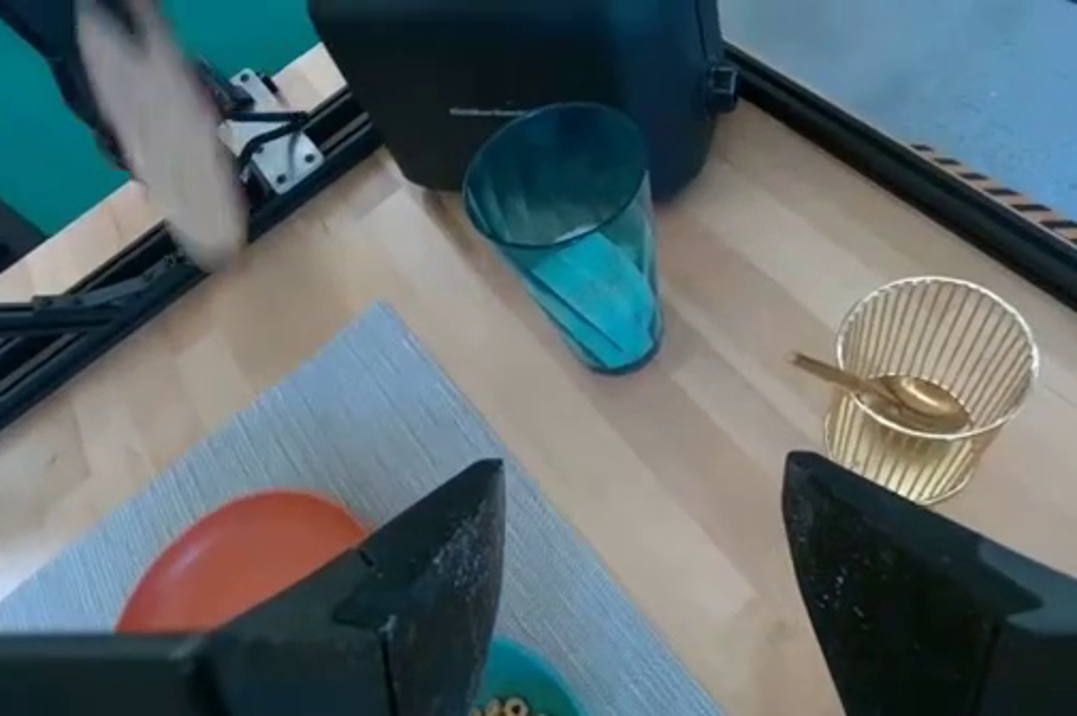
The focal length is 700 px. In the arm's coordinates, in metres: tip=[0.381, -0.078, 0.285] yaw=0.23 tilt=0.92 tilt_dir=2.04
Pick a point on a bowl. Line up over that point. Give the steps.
Bowl: at (519, 672)
Where the gripper would land: (762, 691)
Offset right in the picture ≈ -0.112 m
Offset up in the picture ≈ 0.007 m
Picture right, in the arm's axes = (cos(yaw), sin(yaw)) = (cos(0.23), sin(0.23)) = (0.974, 0.228)
Picture up, in the arm's axes = (-sin(yaw), cos(yaw)) = (-0.228, 0.974)
Move = offset right * picture right + offset up * picture up = -0.112 * (0.974, 0.228) + 0.007 * (-0.228, 0.974) = (-0.111, -0.019) m
New position = tip + move = (0.381, -0.078) + (-0.111, -0.019) = (0.270, -0.097) m
Length of the move = sqrt((-0.111)^2 + (-0.019)^2) = 0.113 m
Lined up before the move (within 0.02 m)? 0.113 >= 0.02, so no
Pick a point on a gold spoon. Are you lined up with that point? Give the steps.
Gold spoon: at (922, 405)
Where the gripper would land: (762, 691)
Offset right in the picture ≈ 0.098 m
Offset up in the picture ≈ 0.126 m
Picture right, in the arm's axes = (cos(yaw), sin(yaw)) = (cos(0.23), sin(0.23)) = (0.974, 0.228)
Picture up, in the arm's axes = (-sin(yaw), cos(yaw)) = (-0.228, 0.974)
Move = offset right * picture right + offset up * picture up = 0.098 * (0.974, 0.228) + 0.126 * (-0.228, 0.974) = (0.067, 0.145) m
New position = tip + move = (0.381, -0.078) + (0.067, 0.145) = (0.448, 0.067) m
Length of the move = sqrt(0.067^2 + 0.145^2) = 0.160 m
Lined up (within 0.02 m)? 0.160 >= 0.02, so no
